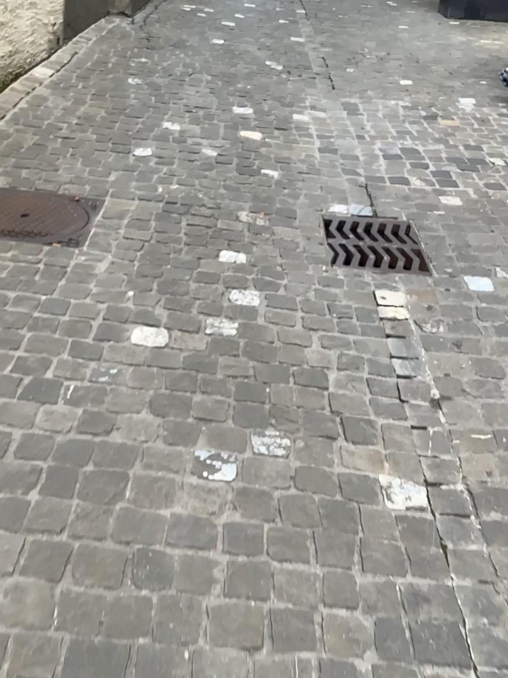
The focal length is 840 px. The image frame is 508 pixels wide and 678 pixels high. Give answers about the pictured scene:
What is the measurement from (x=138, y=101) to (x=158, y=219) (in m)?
1.65

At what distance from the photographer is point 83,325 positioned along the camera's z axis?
245cm

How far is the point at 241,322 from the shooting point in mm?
2574

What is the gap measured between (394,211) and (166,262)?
116cm

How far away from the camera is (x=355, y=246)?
3186 mm

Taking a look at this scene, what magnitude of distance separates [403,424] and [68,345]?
0.93 meters

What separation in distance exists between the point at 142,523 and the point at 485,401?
41.8 inches

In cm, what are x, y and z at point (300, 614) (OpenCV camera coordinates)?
(9, 52, 164)

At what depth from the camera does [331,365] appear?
7.98ft

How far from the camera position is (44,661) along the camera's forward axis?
1.47 metres

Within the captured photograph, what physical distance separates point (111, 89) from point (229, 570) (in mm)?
3649

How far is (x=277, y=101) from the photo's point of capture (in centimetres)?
483

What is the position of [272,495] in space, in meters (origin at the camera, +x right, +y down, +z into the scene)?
(0.04, 0.35, 1.92)

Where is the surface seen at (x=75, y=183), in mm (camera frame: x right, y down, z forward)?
(-736, -639, 3442)

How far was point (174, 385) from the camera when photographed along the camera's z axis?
2243 mm

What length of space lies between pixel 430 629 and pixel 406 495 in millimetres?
381

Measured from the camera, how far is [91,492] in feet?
6.06

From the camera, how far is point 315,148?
414cm
